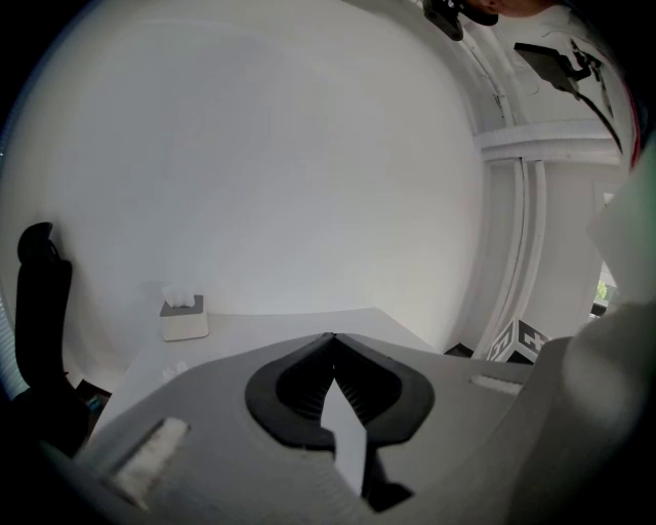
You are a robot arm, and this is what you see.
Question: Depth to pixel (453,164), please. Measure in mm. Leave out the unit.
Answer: 684

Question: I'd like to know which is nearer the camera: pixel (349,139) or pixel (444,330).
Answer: pixel (349,139)

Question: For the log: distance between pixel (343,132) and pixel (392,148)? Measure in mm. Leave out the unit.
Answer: 213

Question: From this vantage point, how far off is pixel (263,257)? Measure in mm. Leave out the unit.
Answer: 430

